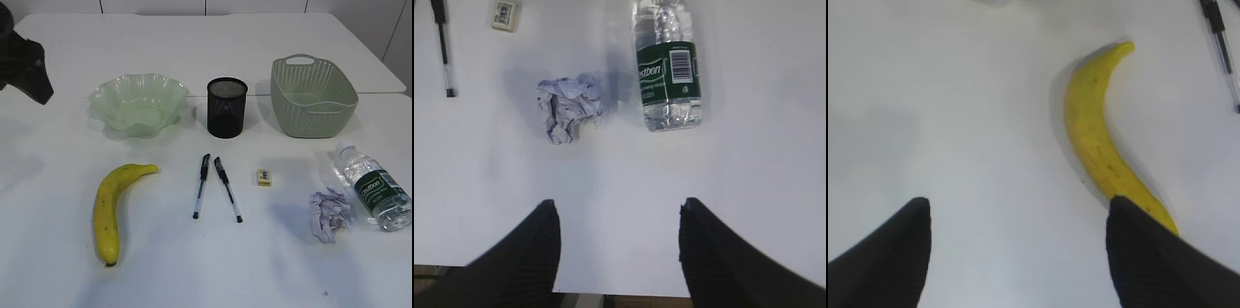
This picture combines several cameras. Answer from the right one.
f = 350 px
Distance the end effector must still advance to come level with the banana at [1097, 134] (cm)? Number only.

18.9

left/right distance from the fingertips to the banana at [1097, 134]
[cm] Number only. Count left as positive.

-7.2

